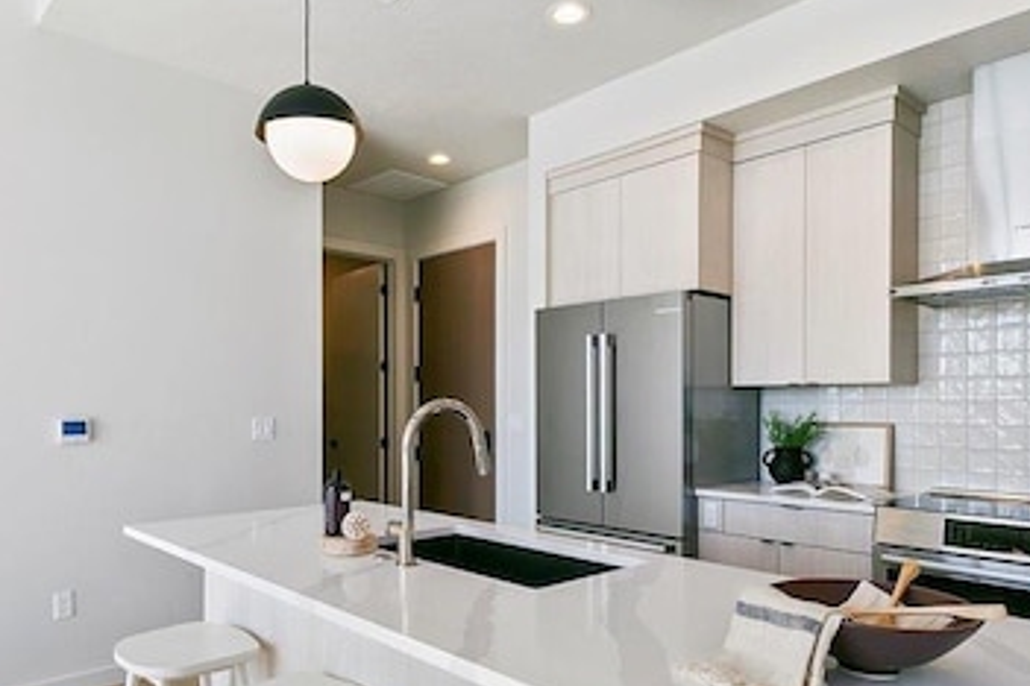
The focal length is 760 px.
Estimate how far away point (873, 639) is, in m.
1.018
